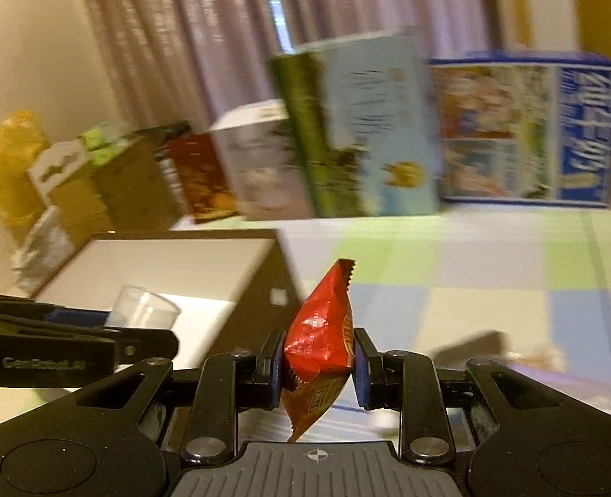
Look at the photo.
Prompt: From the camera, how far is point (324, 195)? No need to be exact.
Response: 24 inches

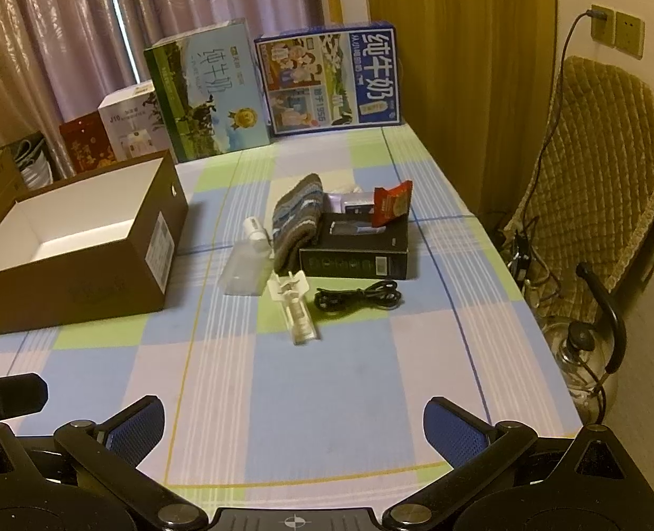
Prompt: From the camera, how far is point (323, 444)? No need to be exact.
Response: 13 inches

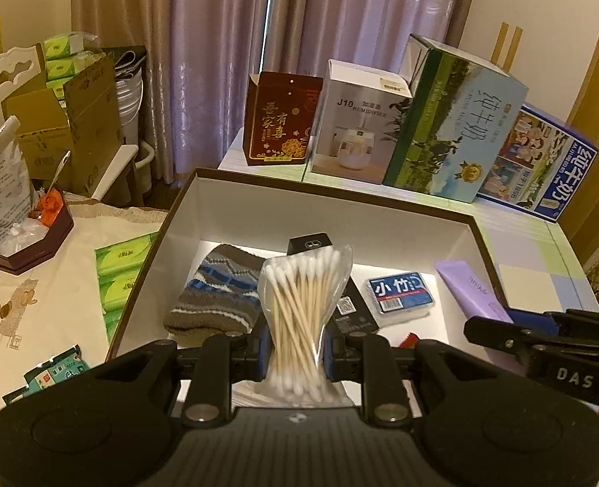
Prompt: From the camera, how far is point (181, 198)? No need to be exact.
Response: 12 inches

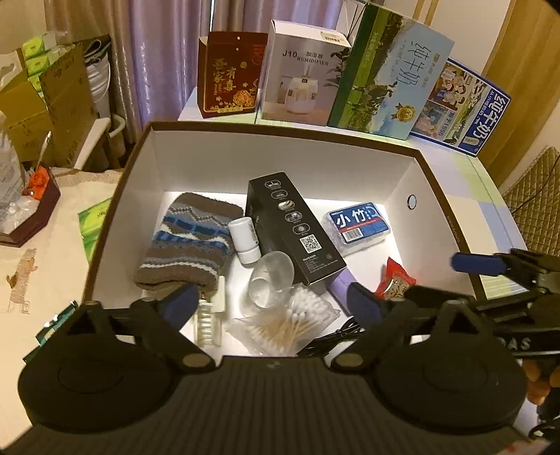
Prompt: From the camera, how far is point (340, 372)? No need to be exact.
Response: 2 inches

